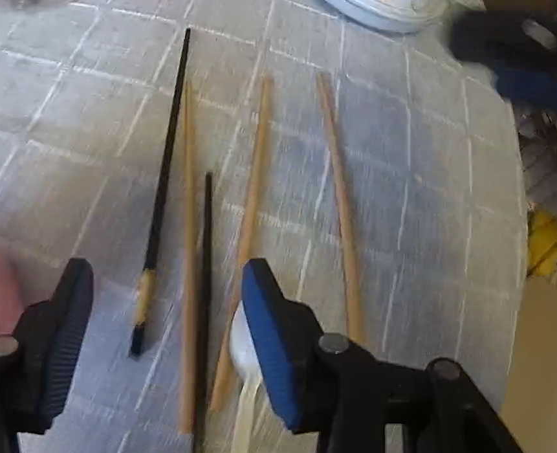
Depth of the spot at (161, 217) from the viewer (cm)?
24.0
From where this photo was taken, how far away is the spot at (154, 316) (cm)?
22.2
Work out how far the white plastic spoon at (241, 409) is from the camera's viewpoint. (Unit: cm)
22.0
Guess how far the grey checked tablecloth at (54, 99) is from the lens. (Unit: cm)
24.1
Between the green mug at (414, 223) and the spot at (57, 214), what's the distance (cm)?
not in view
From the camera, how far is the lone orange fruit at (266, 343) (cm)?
not found
